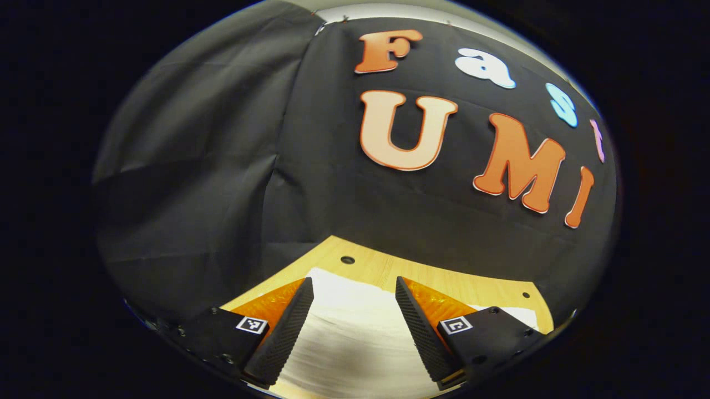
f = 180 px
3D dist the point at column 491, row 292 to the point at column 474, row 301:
12.6 centimetres
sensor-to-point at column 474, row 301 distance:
42.2 centimetres
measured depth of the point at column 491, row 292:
45.6 centimetres
